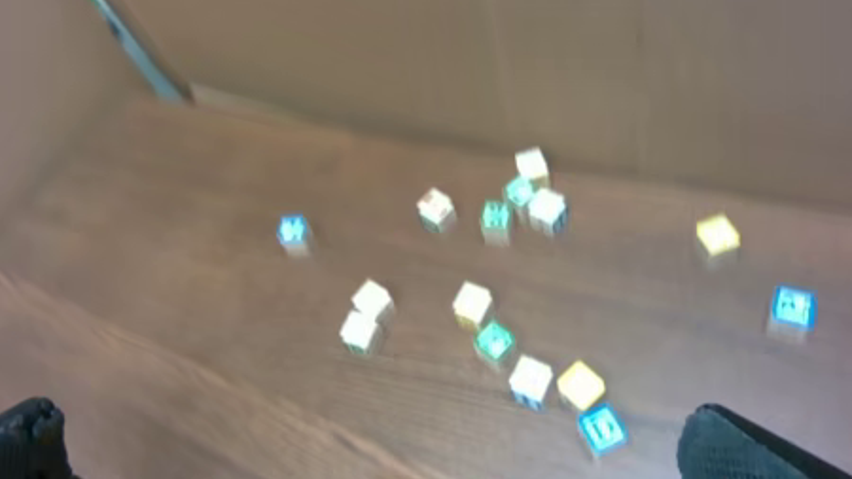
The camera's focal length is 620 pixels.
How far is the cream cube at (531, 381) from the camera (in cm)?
53.9
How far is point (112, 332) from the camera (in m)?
0.769
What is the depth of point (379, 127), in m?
0.861
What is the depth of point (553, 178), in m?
0.716
